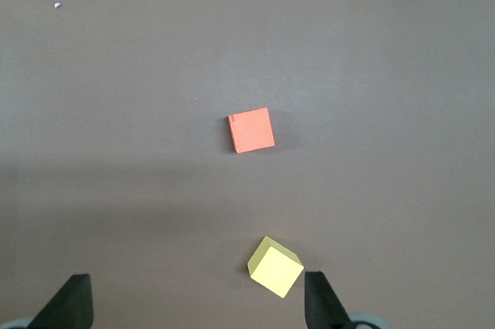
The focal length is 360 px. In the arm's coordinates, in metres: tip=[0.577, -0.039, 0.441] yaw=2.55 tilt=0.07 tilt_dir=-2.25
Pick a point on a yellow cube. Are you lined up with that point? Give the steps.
Yellow cube: pixel (275, 267)
Spot straight below the gripper: (212, 168)
Offset right in the image: about 0.098 m
Offset up in the image: about -0.151 m
Image right, in the arm's axes = (cos(yaw), sin(yaw)) = (cos(2.55), sin(2.55)) = (-0.830, 0.558)
Image up, in the arm's axes = (-sin(yaw), cos(yaw)) = (-0.558, -0.830)
Move = offset right * image right + offset up * image up = 0.098 * (-0.830, 0.558) + (-0.151) * (-0.558, -0.830) = (0.003, 0.180) m
Target = tip + move = (0.577, -0.039) + (0.003, 0.180) = (0.580, 0.141) m
Length of the move = sqrt(0.003^2 + 0.180^2) = 0.180 m
Lined up (within 0.02 m)? 0.180 >= 0.02, so no
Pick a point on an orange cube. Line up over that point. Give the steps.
Orange cube: pixel (251, 125)
Spot straight below the gripper: (212, 168)
Offset right in the image: about 0.060 m
Offset up in the image: about 0.070 m
Image right, in the arm's axes = (cos(yaw), sin(yaw)) = (cos(2.55), sin(2.55)) = (-0.830, 0.558)
Image up, in the arm's axes = (-sin(yaw), cos(yaw)) = (-0.558, -0.830)
Move = offset right * image right + offset up * image up = 0.060 * (-0.830, 0.558) + 0.070 * (-0.558, -0.830) = (-0.089, -0.025) m
Target = tip + move = (0.577, -0.039) + (-0.089, -0.025) = (0.488, -0.064) m
Length of the move = sqrt((-0.089)^2 + (-0.025)^2) = 0.092 m
Lined up already (within 0.02 m)? 0.092 >= 0.02, so no
